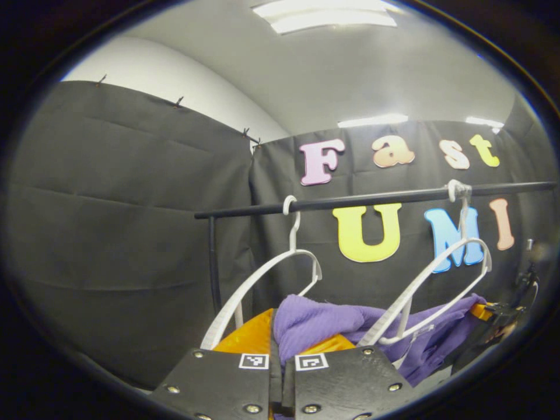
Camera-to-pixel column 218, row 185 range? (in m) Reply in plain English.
I'd say 1.048 m.
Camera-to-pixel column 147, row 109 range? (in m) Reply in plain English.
I'd say 0.701 m.
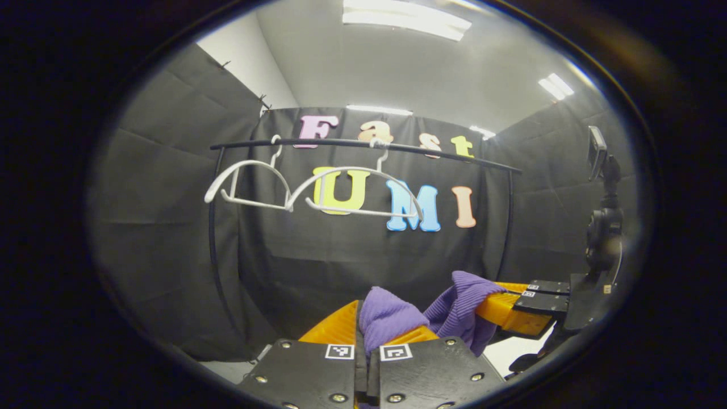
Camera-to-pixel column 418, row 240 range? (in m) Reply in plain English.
I'd say 0.857 m.
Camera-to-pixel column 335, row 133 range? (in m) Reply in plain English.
I'd say 1.156 m.
